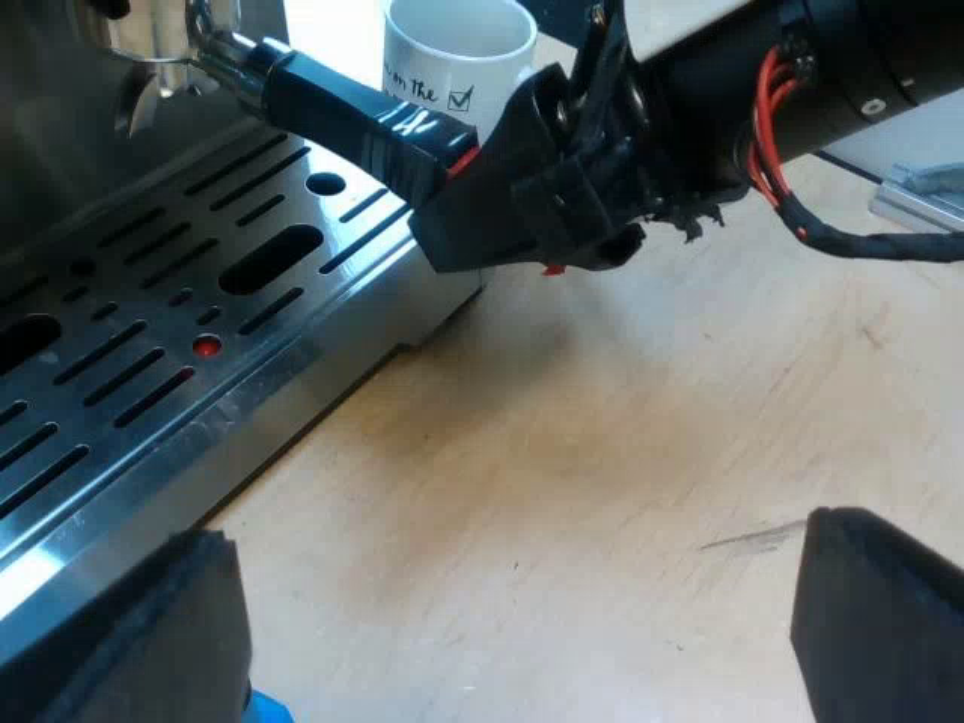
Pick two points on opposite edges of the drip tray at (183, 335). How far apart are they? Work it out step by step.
True size ≈ 13.0 cm
Opposite edges: (70, 237), (258, 469)
Size in the image = √((258 - 70)² + (469 - 237)²) = 299 px
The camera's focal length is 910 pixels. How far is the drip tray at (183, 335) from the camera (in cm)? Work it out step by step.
Depth = focal length × true size / size in the image = 910 × 13.0 / 299 = 39.6 cm
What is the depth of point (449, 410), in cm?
43.0
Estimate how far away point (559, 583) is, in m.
0.376
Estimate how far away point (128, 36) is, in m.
0.300
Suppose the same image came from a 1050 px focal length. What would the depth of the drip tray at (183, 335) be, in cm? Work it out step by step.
Depth = focal length × true size / size in the image = 1050 × 13.0 / 299 = 45.7 cm
